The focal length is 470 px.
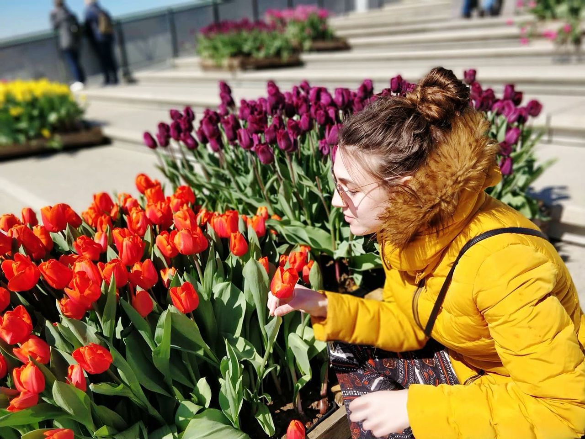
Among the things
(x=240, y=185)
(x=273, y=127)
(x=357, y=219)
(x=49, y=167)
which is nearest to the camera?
(x=357, y=219)

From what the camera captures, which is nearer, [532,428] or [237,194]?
[532,428]

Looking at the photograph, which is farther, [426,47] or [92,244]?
[426,47]

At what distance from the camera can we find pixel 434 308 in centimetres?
128

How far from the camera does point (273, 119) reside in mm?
1801

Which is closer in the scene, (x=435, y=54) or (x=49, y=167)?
(x=49, y=167)

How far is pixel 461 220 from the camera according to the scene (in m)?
1.12

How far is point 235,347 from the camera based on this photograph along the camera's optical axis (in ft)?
4.37

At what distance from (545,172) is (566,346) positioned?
2.40 m

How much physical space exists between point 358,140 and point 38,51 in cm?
1239

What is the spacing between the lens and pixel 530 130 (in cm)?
244

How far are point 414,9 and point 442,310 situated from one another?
517 inches

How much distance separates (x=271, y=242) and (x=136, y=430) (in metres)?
0.74

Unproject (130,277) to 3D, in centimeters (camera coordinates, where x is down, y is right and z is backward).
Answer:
(15, -42, -123)

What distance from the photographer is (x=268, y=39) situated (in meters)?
9.19

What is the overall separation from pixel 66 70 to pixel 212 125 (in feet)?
37.8

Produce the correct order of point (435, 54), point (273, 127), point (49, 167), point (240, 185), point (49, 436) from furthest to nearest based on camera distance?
1. point (435, 54)
2. point (49, 167)
3. point (240, 185)
4. point (273, 127)
5. point (49, 436)

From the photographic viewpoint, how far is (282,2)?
48.9 ft

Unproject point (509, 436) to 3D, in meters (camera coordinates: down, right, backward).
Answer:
(0.48, 0.48, -1.03)

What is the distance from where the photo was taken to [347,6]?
1705 centimetres

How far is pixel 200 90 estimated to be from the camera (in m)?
7.71

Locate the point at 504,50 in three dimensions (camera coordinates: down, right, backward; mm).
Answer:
(-2152, 2701, -5961)

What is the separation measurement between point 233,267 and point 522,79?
4267 mm
